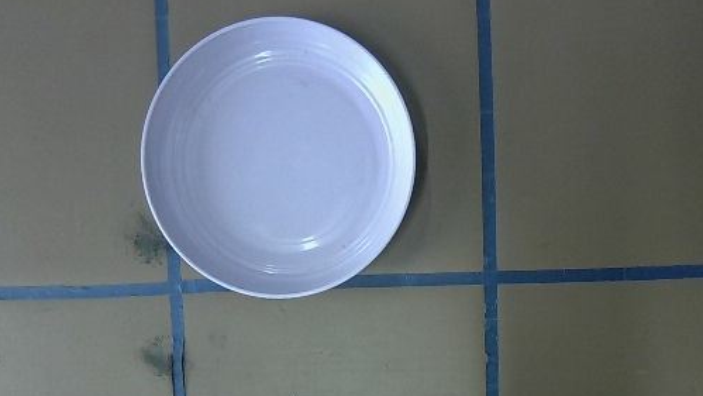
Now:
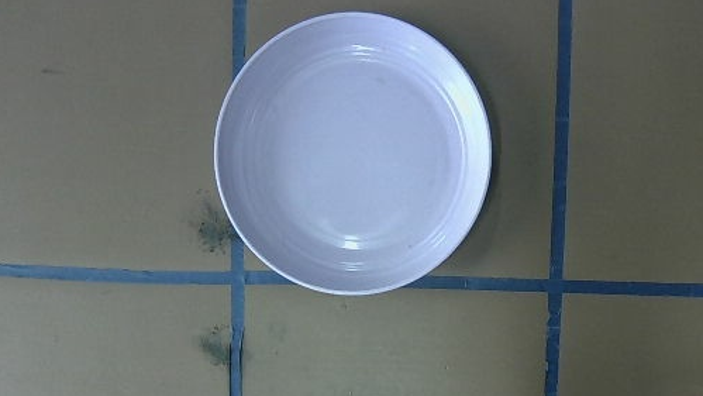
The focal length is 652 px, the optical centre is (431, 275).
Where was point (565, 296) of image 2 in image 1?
[500, 287]
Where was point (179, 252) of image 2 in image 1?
[116, 266]
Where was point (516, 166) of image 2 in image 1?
[444, 161]
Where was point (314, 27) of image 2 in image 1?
[233, 34]
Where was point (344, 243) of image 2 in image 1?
[278, 246]
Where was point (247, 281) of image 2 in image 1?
[184, 290]
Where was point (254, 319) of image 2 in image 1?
[194, 328]
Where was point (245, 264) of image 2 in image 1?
[182, 273]
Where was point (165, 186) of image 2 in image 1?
[98, 201]
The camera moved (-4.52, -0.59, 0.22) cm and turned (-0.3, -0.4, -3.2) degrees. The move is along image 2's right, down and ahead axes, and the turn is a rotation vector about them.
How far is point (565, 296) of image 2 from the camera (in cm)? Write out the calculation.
Same point in image 1: (500, 287)
Lens distortion: small
With the camera's turn undone = (500, 287) rotated by (0.3, 0.4, 3.2) degrees = (504, 288)
Disparity in x = 504 - 565 = -61 px
Pixels from centre = 504 - 431 = 73 px
Depth = (focal length * move right - pixels from centre * move ahead) / disparity = (652 * (-4.52) - 73 * 0.22) / (-61) = (-2947.04 - 16.06) / (-61) = -2963.1 / (-61) = 48.6 cm
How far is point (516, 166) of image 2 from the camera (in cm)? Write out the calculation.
Same point in image 1: (444, 161)
Lens distortion: small
With the camera's turn undone = (444, 161) rotated by (0.3, 0.4, 3.2) degrees = (455, 158)
Disparity in x = 455 - 516 = -61 px
Pixels from centre = 455 - 431 = 24 px
Depth = (focal length * move right - pixels from centre * move ahead) / disparity = (652 * (-4.52) - 24 * 0.22) / (-61) = (-2947.04 - 5.28) / (-61) = -2952.32 / (-61) = 48.4 cm
